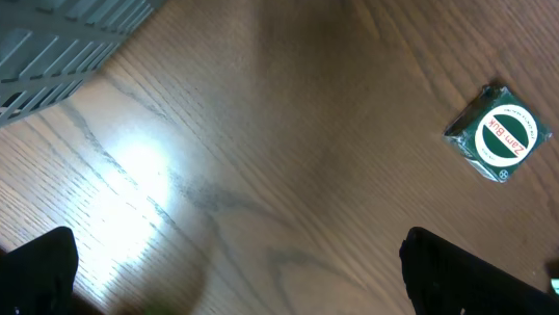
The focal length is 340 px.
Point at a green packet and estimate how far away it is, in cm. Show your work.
Pixel: (496, 133)
Edges: (468, 105), (523, 160)
Size in pixels = √((523 - 468)² + (160 - 105)²) = 78 px
True size ≈ 6.9 cm
Distance = focal length × true size / size in pixels = 340 × 6.9 / 78 = 30.1 cm
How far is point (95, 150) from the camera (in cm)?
30.8
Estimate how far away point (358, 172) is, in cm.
32.2
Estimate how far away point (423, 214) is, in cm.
33.2
